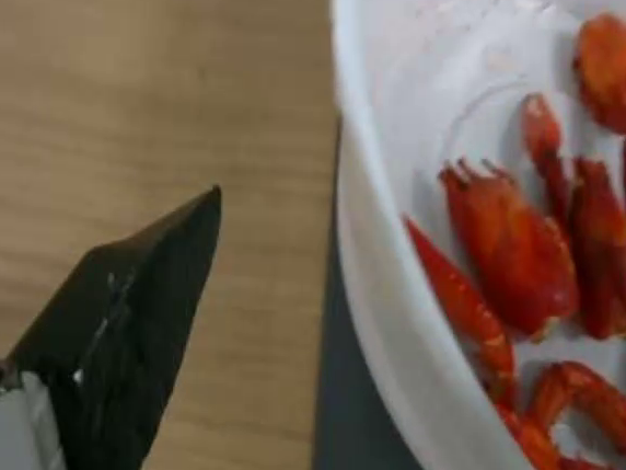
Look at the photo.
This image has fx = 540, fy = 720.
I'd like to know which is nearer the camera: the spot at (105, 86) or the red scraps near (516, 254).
red scraps near (516, 254)
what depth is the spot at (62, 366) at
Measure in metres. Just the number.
0.083
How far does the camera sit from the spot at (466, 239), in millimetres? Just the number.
189
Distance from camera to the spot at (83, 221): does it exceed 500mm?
no
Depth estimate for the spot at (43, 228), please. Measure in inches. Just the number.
7.6
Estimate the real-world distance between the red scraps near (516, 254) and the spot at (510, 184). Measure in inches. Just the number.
0.8
